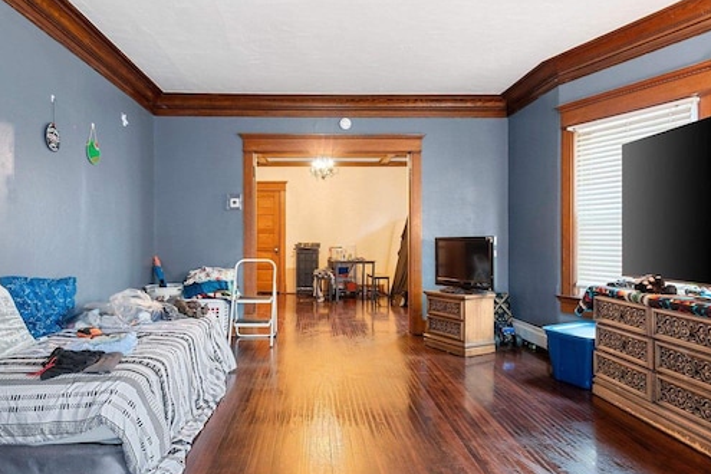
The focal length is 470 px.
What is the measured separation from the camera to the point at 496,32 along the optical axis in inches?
153

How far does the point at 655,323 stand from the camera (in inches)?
114

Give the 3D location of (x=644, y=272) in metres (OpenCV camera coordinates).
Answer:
(1.85, 0.23, 3.10)

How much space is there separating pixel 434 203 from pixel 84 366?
4.31 m

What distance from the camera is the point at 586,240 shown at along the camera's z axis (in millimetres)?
4410

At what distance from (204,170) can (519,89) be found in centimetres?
367

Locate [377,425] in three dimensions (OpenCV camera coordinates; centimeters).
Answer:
(13, 116, 287)

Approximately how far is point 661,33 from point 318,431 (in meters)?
3.86

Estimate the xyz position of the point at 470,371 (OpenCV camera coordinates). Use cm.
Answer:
(101, 119, 416)

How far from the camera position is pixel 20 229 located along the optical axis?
2943mm

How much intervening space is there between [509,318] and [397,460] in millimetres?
3357

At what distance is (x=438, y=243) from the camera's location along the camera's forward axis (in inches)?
214

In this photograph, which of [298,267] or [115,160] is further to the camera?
[298,267]

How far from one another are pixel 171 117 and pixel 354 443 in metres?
4.40

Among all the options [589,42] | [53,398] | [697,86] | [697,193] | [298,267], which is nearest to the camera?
[53,398]

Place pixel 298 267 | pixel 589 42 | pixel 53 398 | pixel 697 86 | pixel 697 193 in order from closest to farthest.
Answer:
pixel 53 398 → pixel 697 193 → pixel 697 86 → pixel 589 42 → pixel 298 267

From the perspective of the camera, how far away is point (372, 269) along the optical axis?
386 inches

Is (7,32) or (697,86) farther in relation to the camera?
(697,86)

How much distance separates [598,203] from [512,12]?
6.08ft

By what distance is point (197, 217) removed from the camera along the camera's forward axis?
18.0 ft

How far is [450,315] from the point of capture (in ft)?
16.1

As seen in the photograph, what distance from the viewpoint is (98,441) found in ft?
6.67

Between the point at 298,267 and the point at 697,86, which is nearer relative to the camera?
the point at 697,86
